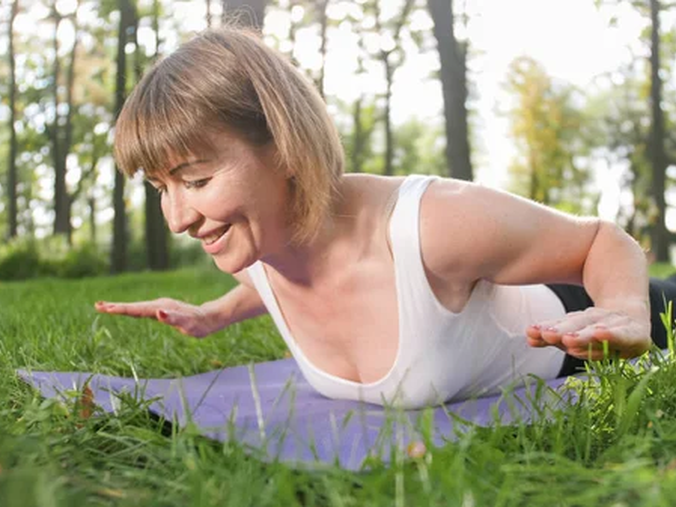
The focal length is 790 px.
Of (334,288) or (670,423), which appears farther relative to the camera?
(334,288)

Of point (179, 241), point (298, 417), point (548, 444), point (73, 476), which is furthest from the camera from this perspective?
point (179, 241)

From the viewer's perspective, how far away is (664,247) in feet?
51.1

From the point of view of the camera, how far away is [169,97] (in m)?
2.06

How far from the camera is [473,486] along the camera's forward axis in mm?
1202

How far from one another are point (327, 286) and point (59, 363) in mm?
1057

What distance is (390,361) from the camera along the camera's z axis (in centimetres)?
228

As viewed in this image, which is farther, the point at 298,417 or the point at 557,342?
the point at 298,417

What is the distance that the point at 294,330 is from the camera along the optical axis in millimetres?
2609

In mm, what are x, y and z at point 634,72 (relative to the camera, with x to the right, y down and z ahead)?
(9346, -5695, 24654)

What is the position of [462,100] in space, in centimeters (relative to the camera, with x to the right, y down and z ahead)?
(149, -183, 938)

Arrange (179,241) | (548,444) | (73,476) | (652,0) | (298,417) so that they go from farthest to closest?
(179,241), (652,0), (298,417), (548,444), (73,476)

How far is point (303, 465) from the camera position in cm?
139

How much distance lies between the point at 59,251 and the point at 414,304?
13295 mm

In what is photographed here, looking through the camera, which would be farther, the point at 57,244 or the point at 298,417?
the point at 57,244

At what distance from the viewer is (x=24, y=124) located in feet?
83.5

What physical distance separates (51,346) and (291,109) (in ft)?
4.70

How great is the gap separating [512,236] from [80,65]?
73.9ft

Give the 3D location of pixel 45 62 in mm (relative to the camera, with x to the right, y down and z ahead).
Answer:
(-8265, -5417, 22809)

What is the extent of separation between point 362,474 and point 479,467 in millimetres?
208

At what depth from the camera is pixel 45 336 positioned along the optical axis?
3172 mm

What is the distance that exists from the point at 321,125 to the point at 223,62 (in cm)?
31

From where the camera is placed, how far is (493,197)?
2.05m
